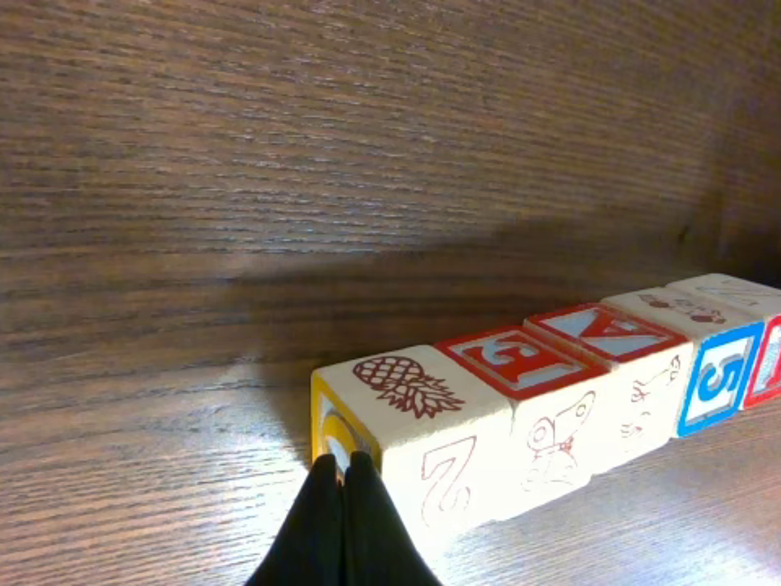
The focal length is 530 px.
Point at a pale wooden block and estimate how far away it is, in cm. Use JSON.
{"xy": [645, 350], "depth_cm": 12.3}
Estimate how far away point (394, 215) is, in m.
0.113
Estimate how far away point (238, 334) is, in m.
0.105
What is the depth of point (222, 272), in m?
0.099
